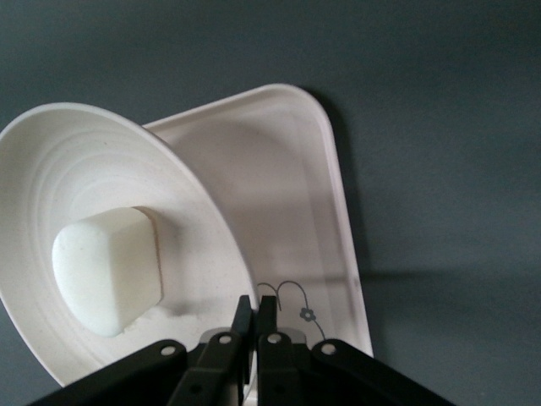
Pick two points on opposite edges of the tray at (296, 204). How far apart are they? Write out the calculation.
Actual size ≈ 16.6 cm
Endpoints: (222, 100), (367, 320)
Size in pixels = √((367 − 222)² + (320 − 100)²) = 263 px
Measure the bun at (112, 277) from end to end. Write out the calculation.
Actual size ≈ 6.4 cm
Endpoints: (93, 215), (127, 326)
Size in pixels = √((127 − 93)² + (326 − 215)²) = 116 px
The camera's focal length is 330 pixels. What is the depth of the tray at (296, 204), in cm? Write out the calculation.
Depth = focal length × actual size ÷ size in pixels = 330 × 16.6 ÷ 263 = 20.8 cm
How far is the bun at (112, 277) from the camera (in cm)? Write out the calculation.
Depth = focal length × actual size ÷ size in pixels = 330 × 6.4 ÷ 116 = 18.2 cm
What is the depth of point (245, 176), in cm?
21.6
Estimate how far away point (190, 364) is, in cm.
11.3
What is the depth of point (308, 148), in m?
0.197
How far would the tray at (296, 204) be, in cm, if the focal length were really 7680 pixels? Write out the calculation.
Depth = focal length × actual size ÷ size in pixels = 7680 × 16.6 ÷ 263 = 484.7 cm
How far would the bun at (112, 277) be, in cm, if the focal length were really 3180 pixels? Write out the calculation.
Depth = focal length × actual size ÷ size in pixels = 3180 × 6.4 ÷ 116 = 175.4 cm
